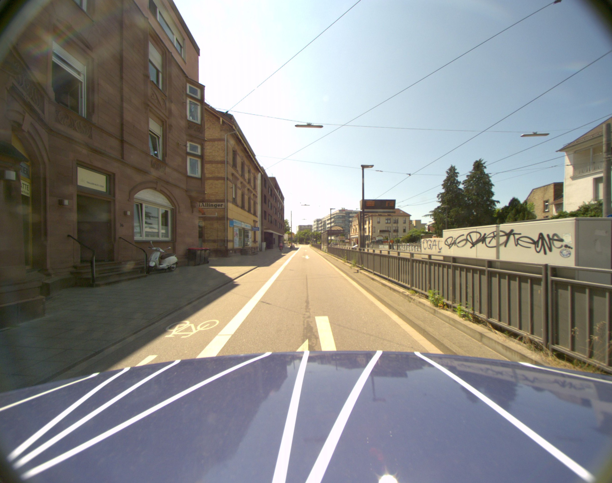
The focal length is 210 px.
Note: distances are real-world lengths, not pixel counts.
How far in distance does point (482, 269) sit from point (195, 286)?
27.0 ft

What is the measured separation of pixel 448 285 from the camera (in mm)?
3722

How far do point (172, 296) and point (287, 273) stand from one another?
5.62 m

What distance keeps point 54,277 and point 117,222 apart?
2.82 meters

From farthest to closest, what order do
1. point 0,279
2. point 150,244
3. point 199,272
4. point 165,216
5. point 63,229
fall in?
point 165,216
point 199,272
point 150,244
point 63,229
point 0,279

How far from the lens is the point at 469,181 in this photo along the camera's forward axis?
40.1 metres

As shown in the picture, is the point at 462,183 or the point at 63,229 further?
the point at 462,183

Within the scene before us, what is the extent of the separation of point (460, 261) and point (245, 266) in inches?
519

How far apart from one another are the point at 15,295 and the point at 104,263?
193 inches

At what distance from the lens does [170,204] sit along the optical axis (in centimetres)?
1157

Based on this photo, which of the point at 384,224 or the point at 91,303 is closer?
the point at 91,303

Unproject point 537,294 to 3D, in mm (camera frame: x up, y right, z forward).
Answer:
(-536, 2452, 2284)

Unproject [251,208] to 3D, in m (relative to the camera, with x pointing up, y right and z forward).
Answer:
(4.81, -7.55, 29.15)

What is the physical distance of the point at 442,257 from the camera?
3979mm

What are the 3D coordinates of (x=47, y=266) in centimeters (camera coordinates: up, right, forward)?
(-64, -723, 598)

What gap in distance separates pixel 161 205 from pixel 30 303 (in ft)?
26.3

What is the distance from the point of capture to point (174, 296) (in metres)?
6.50

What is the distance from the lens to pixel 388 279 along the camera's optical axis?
639 centimetres

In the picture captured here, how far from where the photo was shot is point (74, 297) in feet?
19.5

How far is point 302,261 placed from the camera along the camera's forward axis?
1783 centimetres

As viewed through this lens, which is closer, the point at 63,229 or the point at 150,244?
the point at 63,229

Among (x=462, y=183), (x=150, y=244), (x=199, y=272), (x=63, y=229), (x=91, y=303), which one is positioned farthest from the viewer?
(x=462, y=183)

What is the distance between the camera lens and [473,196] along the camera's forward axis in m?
39.7
